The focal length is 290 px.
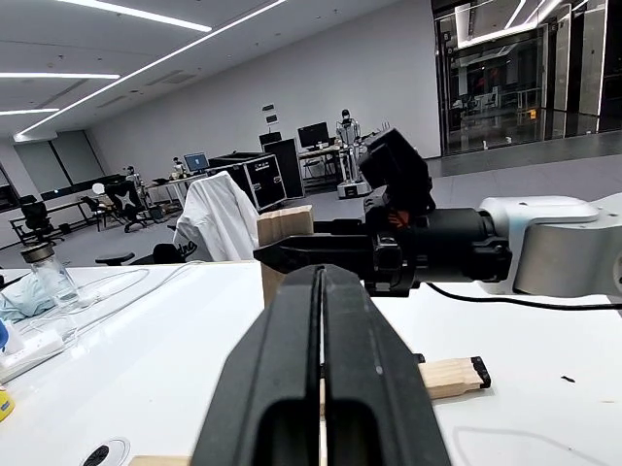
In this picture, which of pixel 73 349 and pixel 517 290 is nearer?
pixel 517 290

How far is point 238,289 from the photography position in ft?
2.221

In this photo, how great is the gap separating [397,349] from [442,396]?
0.309 metres

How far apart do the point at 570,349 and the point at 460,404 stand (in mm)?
152

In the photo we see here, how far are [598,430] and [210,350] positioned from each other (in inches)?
19.11

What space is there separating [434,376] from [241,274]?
550mm

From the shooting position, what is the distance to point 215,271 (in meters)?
0.825

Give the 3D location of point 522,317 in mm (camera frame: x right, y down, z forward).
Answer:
(278, 86, 400)

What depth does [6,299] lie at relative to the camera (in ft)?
2.653

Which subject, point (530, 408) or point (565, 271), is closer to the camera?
point (565, 271)

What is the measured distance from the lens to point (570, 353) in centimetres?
33.1

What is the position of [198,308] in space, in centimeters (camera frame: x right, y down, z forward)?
(-25.8, 11.7, 63.9)

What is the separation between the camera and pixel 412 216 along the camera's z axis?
192 millimetres

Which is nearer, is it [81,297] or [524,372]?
[524,372]

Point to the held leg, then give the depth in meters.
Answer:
(284, 228), 0.202 meters

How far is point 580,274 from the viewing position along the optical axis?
176mm

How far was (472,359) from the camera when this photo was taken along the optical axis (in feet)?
1.096

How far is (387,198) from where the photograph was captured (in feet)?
0.635
